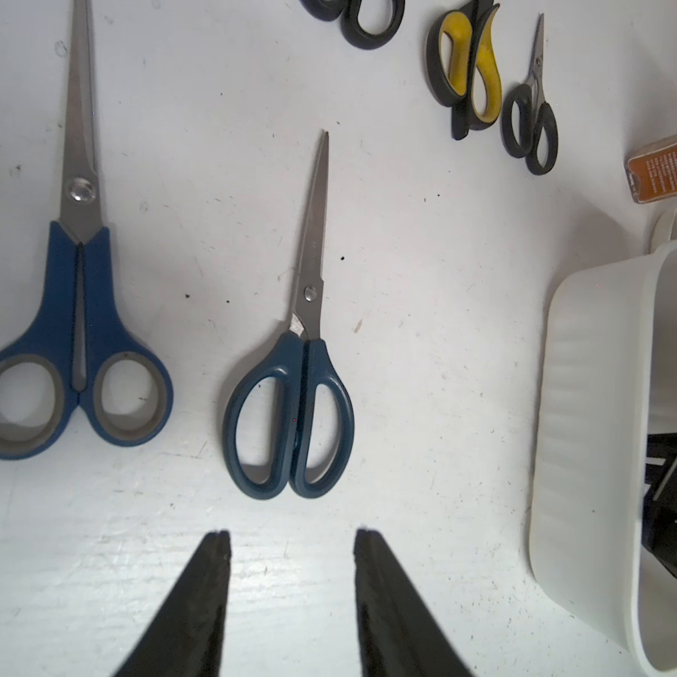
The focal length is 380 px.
Q1. Tell me how far the end effector's fingertips are from the scissors seen at (x=80, y=252).
[A] 0.236 metres
[B] 0.455 metres
[C] 0.122 metres
A1. [C]

